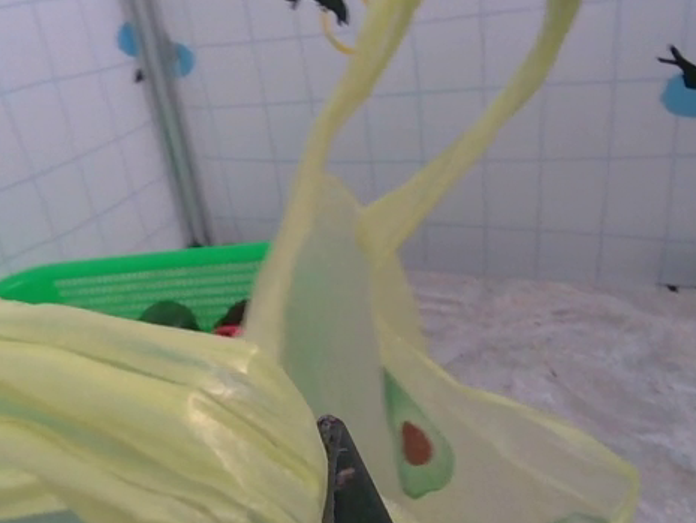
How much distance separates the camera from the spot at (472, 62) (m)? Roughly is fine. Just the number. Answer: 0.67
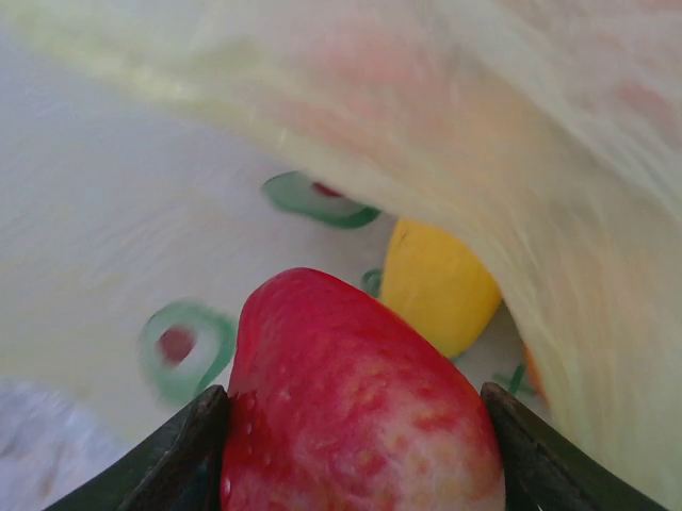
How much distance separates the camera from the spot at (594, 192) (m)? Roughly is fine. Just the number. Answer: 0.18
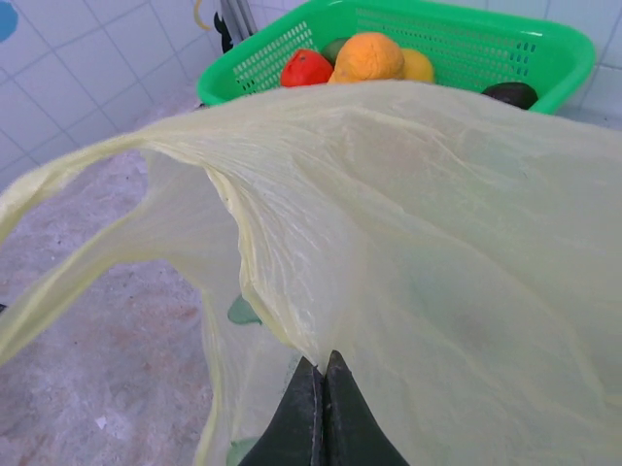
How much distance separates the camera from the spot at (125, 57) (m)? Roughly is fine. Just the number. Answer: 0.65
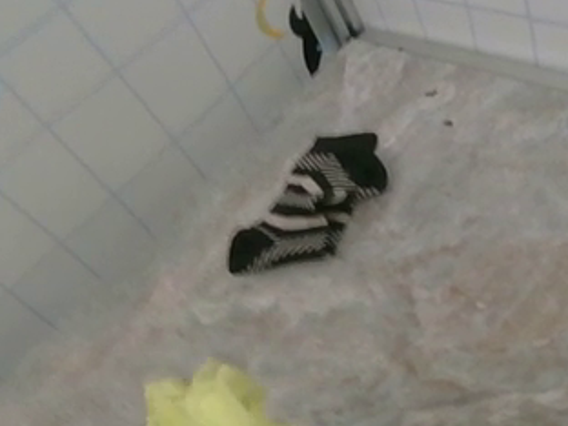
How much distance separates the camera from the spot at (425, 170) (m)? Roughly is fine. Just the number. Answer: 0.61
